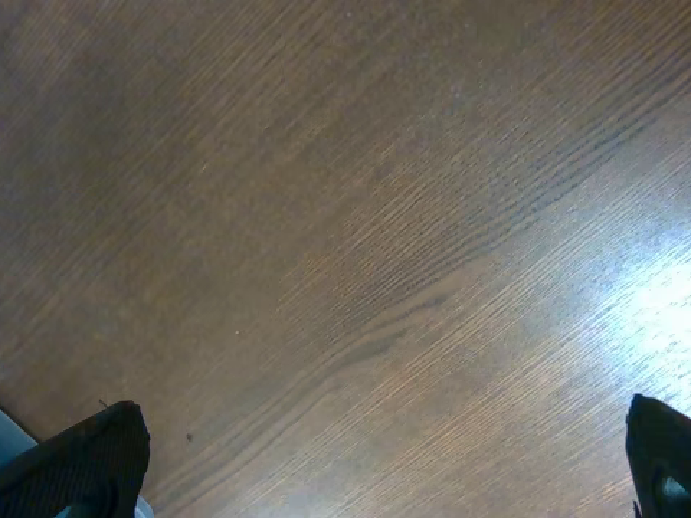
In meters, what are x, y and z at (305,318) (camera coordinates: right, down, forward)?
(-0.026, 0.041, 0.320)

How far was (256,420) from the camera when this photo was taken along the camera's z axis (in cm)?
33.9

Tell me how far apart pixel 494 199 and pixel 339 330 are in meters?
0.13

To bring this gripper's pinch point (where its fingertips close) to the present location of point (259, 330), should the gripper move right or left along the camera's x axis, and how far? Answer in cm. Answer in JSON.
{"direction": "left", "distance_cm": 6.3}

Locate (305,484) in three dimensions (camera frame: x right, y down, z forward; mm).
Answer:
(-28, 165, 344)

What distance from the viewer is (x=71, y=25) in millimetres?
302

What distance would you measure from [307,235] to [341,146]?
62 mm

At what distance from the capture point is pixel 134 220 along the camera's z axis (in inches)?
12.64

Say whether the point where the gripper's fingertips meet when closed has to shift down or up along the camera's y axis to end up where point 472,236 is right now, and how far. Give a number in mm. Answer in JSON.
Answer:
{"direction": "up", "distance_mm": 49}

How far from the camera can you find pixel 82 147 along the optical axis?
0.32 metres

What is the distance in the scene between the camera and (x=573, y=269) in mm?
295

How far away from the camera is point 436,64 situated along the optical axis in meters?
0.28

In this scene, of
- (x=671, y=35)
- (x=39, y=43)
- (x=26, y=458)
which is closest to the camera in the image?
(x=26, y=458)

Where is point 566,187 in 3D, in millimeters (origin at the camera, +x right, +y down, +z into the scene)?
(139, -45, 286)

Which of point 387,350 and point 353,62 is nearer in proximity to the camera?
point 353,62

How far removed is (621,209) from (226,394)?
0.962 ft

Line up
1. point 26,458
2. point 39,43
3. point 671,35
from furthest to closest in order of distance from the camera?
point 39,43 > point 671,35 > point 26,458

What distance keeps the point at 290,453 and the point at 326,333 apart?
0.10 meters

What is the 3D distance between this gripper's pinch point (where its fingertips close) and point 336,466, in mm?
270

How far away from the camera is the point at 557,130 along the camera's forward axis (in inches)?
11.03

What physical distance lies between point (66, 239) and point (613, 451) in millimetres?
406

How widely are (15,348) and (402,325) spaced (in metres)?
0.28

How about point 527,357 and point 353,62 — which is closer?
point 353,62

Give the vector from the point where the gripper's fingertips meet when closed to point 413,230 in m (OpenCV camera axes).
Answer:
(0.040, -0.053, 0.207)

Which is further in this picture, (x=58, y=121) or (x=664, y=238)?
(x=58, y=121)

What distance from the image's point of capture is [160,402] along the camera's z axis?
344 millimetres

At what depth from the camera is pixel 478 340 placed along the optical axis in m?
0.31
